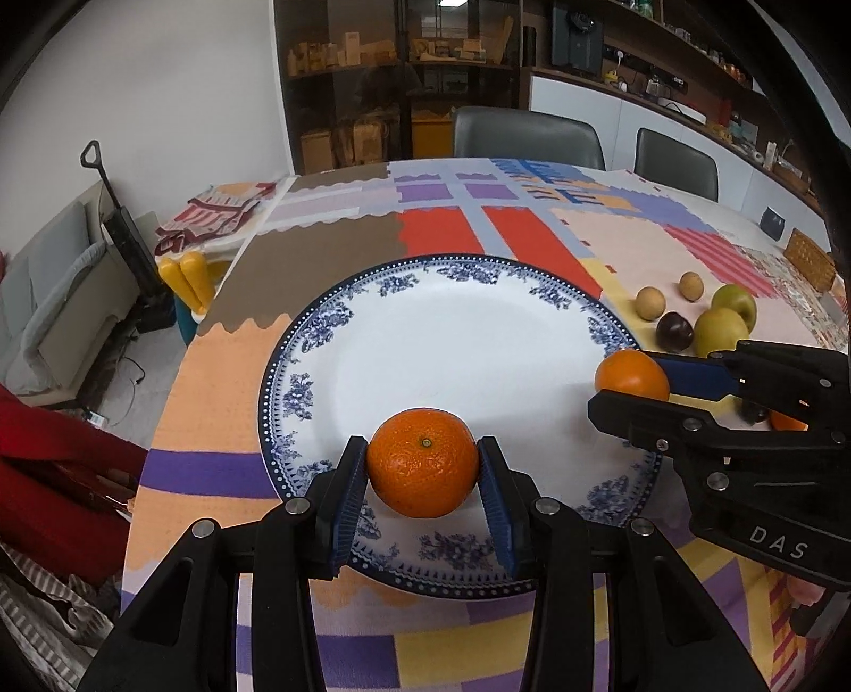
- Let me know the depth of the blue-and-white plate. Report lengths in centimeters.
- Depth: 18.9 centimeters.
- Give me the width of the orange at [420, 455], please. Report lengths in centimeters.
- About 3.7 centimeters, judging by the image.
- How much is the distance from the blue-and-white plate at [498, 342] to the orange at [420, 455]? Report lengths in centimeters.
- approx 11.1 centimeters
